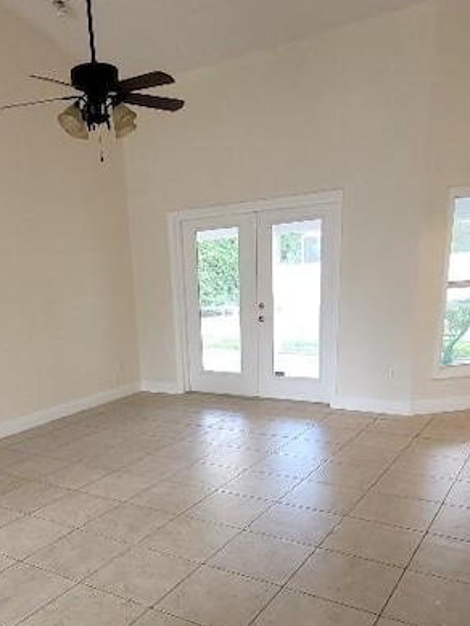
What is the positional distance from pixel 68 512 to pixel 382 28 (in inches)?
182

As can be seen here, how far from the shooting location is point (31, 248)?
5683 mm

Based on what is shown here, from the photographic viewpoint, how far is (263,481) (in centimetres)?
390

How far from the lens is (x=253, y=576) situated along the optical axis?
2.62m

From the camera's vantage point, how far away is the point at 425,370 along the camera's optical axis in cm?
568

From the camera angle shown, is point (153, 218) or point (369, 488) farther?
point (153, 218)

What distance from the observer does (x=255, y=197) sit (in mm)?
6297

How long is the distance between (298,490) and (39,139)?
4174 mm

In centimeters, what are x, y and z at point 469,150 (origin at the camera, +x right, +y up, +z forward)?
(191, 124, 563)

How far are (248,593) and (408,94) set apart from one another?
4.44 meters

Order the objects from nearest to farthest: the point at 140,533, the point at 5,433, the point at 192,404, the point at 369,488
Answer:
the point at 140,533, the point at 369,488, the point at 5,433, the point at 192,404

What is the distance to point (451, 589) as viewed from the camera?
2541mm

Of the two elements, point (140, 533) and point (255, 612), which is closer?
point (255, 612)

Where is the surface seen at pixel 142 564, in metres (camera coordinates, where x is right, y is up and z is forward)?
(-0.48, -1.30, 2.74)

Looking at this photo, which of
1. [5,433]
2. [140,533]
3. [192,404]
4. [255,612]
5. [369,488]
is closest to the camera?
[255,612]

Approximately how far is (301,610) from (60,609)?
1.10 metres

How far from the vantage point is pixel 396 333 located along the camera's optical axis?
5.65 meters

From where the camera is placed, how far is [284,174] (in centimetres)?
613

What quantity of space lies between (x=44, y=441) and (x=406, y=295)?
3.55 meters

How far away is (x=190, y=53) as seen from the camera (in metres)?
6.17

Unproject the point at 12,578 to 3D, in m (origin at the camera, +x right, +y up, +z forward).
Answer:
(-1.14, -1.34, 2.59)

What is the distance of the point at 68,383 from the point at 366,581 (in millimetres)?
4226
